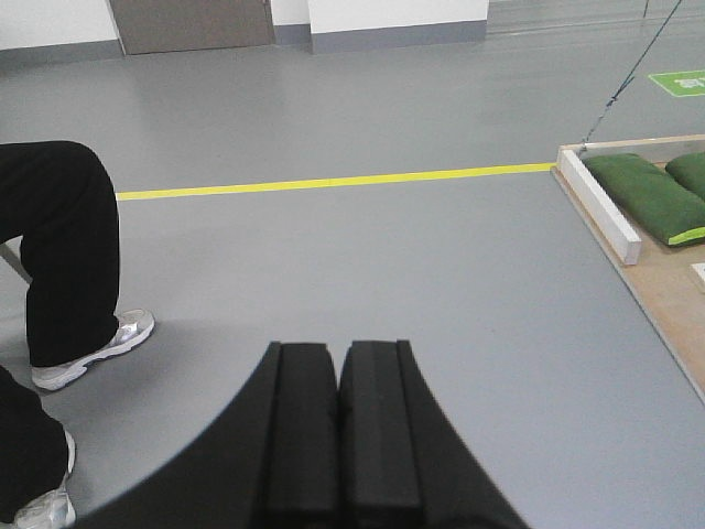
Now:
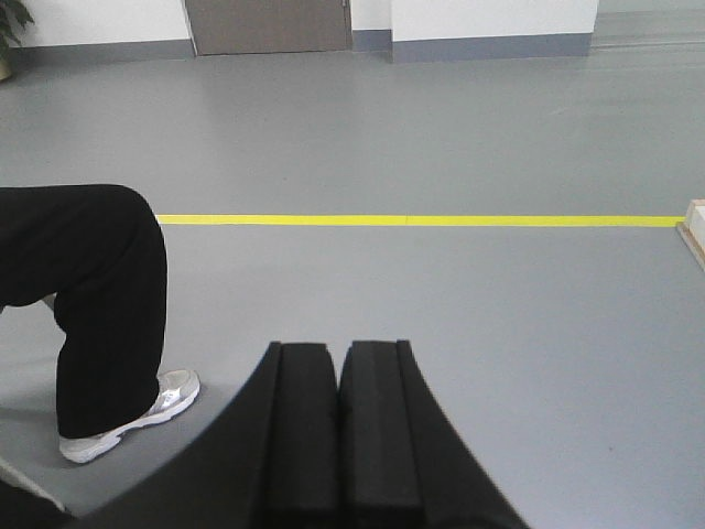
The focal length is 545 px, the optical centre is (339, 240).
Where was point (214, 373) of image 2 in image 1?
[165, 310]
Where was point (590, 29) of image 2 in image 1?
[485, 17]
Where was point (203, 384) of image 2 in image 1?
[157, 321]
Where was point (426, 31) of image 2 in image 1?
[341, 23]
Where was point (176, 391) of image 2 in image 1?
[134, 325]
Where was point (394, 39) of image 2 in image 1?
[313, 31]
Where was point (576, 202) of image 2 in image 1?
[471, 157]
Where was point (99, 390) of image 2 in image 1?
[65, 322]
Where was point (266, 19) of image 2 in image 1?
[191, 18]
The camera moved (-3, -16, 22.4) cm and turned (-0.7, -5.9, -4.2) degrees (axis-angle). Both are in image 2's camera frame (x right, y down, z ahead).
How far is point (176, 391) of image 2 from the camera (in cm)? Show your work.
Same point in image 1: (134, 325)
Lens distortion: small
Corrected for the turn = (134, 325) rotated by (0.7, 5.9, 4.2) degrees = (191, 303)
Shift in y = 303 − 391 = -88 px
Pixels from centre = 303 − 240 = 63 px
Depth = (focal length × move down − pixels from centre × move ahead) ÷ shift = (545 × (-16) − 63 × 22.4) ÷ (-88) = (-8720 − 1411.2) ÷ (-88) = -10131.2 ÷ (-88) = 115.1 cm
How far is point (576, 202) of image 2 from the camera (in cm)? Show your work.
Same point in image 1: (471, 157)
Lens distortion: small
Corrected for the turn = (471, 157) rotated by (0.7, 5.9, 4.2) degrees = (539, 160)
Shift in y = 160 − 202 = -42 px
Pixels from centre = 160 − 240 = -80 px
Depth = (focal length × move down − pixels from centre × move ahead) ÷ shift = (545 × (-16) − (-80) × 22.4) ÷ (-42) = (-8720 − (-1792)) ÷ (-42) = -6928 ÷ (-42) = 165.0 cm
